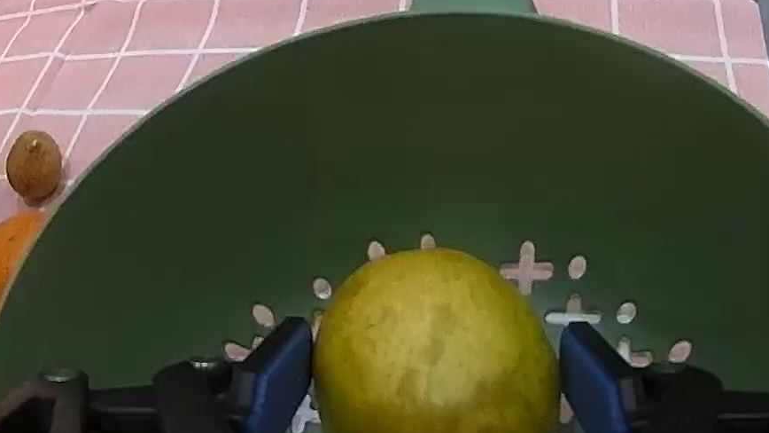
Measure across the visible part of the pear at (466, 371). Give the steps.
Actual size ≈ 4.6 cm
Endpoints: (313, 378), (558, 368)
Apparent size = √((558 - 313)² + (378 - 368)²) = 245 px
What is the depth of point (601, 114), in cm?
16.0
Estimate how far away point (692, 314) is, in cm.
16.6
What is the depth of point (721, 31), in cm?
26.0
